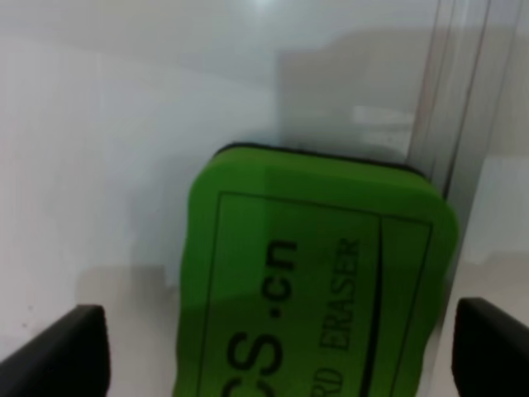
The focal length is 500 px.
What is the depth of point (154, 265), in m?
0.151
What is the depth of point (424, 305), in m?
0.118
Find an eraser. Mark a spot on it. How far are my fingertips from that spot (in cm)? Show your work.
Where the fingertips would meet: at (277, 324), depth: about 12.0 cm
Eraser: at (314, 281), depth: about 11.8 cm
Ahead = object depth - fingertip depth = 11.8 - 12.0 = -0.2 cm
Right of the fingertips: about 0.9 cm
Down from the fingertips: about -1.1 cm
Straight-line distance = sqrt(ahead^2 + right^2 + down^2) = sqrt((-0.2)^2 + 0.9^2 + (-1.1)^2) = 1.4 cm
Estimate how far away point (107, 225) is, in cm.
14.8
